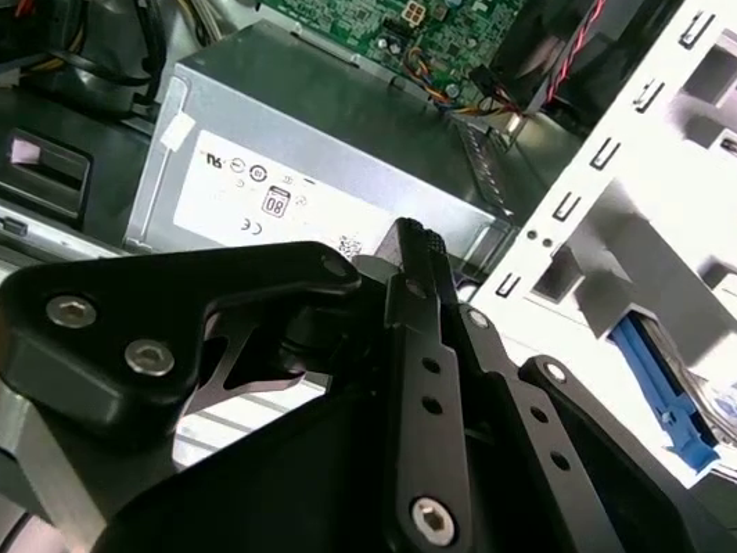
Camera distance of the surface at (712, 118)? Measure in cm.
33.9 cm

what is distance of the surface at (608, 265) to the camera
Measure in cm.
39.6 cm

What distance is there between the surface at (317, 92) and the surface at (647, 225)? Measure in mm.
246 mm

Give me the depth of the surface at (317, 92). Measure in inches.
9.6 in

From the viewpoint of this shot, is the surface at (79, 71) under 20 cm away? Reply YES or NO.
NO

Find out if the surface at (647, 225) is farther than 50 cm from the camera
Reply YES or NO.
NO

